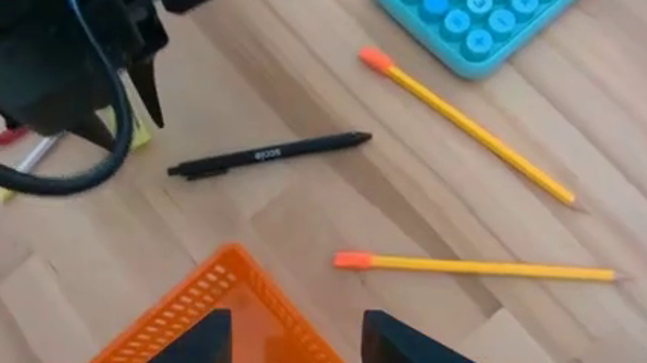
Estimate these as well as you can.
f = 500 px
Query: If I put my fingers on the right side of the blue calculator @ (475, 9), from the camera's view, are they between the blue calculator @ (475, 9) and the black pen @ (214, 165)?
Result: no
Query: The arm nudges the black pen @ (214, 165) directly toward the blue calculator @ (475, 9). In which image direction does the black pen @ (214, 165) move, left or right?
Result: right
